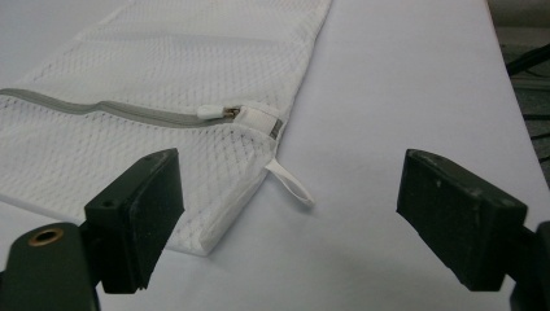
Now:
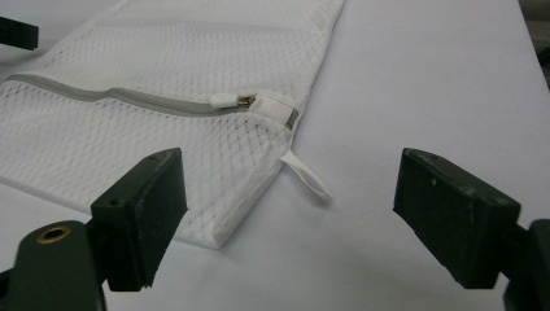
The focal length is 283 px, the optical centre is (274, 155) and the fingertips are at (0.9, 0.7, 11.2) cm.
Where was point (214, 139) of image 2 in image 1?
[201, 149]
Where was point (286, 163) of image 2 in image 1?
[270, 172]
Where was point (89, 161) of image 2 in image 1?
[79, 173]
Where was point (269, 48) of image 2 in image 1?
[254, 60]
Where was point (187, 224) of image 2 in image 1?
[176, 233]
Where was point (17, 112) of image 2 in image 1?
[6, 126]
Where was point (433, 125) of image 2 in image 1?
[412, 131]
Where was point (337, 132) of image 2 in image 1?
[320, 141]
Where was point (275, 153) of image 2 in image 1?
[260, 162]
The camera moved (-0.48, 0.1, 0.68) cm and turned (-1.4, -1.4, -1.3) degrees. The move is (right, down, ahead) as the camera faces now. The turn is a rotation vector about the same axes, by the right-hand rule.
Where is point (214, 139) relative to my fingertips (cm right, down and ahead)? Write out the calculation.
Match in image 1: (201, 149)
Lens distortion: small
With the camera's turn undone = (201, 149) rotated by (1.4, 1.4, 1.3) degrees = (209, 141)
Shift in x = 209 − 214 = -5 px, too small to triangulate
Estimated depth ≈ 18.4 cm
Right of the camera = (x − centre x) × depth / focal length = (214 − 274) × 18.4 / 283 = -3.9 cm
Down from the camera = (y − centre y) × depth / focal length = (139 − 155) × 18.4 / 283 = -1.0 cm
Offset = (right, down, depth) − fingertips = (-3.9, -1.0, 18.4) − (0.9, 0.7, 11.2) = (-4.8, -1.7, 7.2) cm
Between the fingers? no
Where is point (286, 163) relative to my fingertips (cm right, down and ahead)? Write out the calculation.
Match in image 1: (270, 172)
Lens distortion: small
With the camera's turn undone = (270, 172) rotated by (1.4, 1.4, 1.3) degrees = (277, 165)
Shift in x = 277 − 286 = -9 px, too small to triangulate
Estimated depth ≈ 16.2 cm
Right of the camera = (x − centre x) × depth / focal length = (286 − 274) × 16.2 / 283 = 0.7 cm
Down from the camera = (y − centre y) × depth / focal length = (163 − 155) × 16.2 / 283 = 0.5 cm
Offset = (right, down, depth) − fingertips = (0.7, 0.5, 16.2) − (0.9, 0.7, 11.2) = (-0.2, -0.2, 5.0) cm
Between the fingers? no
